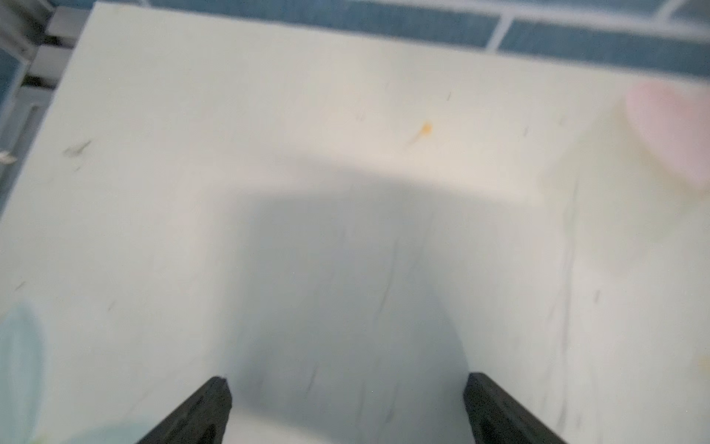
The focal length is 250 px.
the spot at 149,253 distance from viewpoint: 11.5cm
the spot at 161,369 depth estimate: 10.3cm
measured depth of the spot at 176,242: 11.6cm
viewer distance to the spot at 628,147: 11.0cm
range to the spot at 342,51: 13.5cm
